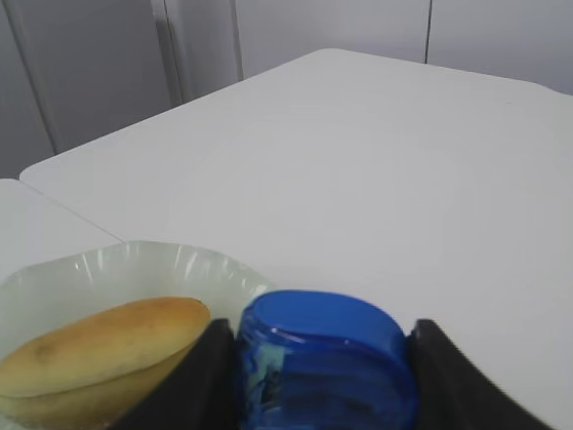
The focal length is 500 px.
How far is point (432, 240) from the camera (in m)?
0.448
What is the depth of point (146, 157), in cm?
61.1
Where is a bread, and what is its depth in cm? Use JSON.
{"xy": [80, 375], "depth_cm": 26.7}
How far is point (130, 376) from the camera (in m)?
0.275
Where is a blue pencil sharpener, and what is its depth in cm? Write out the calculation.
Pixel: (326, 387)
Endpoints: (238, 377), (412, 377)
Size in pixels = 412 - 238 = 174 px
Actual size ≈ 3.6 cm
Distance = focal length * actual size / size in pixels = 500 * 3.6 / 174 = 10.3 cm
